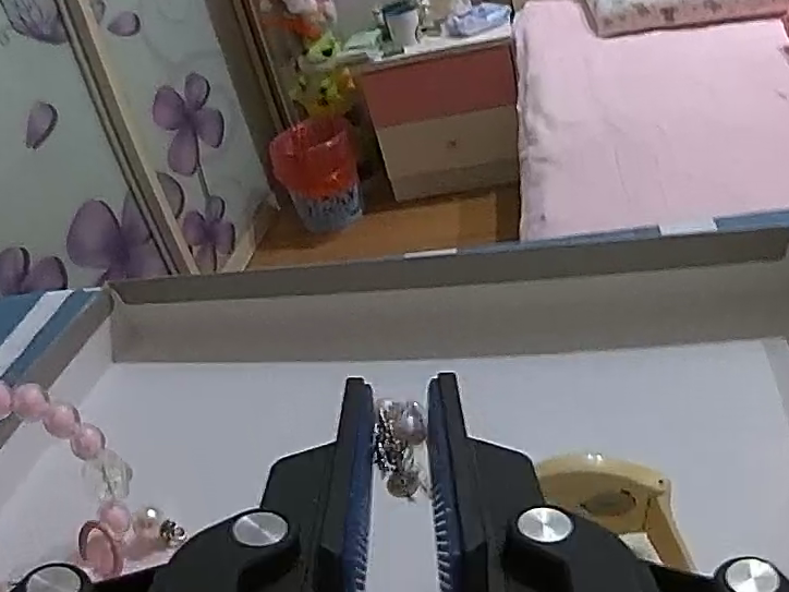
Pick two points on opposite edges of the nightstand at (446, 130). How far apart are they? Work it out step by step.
Physical size ≈ 46.1 cm
Endpoints: (431, 36), (457, 191)
Size in pixels = √((457 − 431)² + (191 − 36)²) = 157 px
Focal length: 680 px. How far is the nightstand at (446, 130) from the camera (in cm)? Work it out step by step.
Distance from the camera = focal length × physical size ÷ size in pixels = 680 × 46.1 ÷ 157 = 199.7 cm
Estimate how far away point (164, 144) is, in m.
1.66
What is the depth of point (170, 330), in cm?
32.1
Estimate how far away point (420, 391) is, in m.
0.25
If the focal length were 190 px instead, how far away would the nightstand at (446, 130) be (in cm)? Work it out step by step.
Distance from the camera = focal length × physical size ÷ size in pixels = 190 × 46.1 ÷ 157 = 55.8 cm
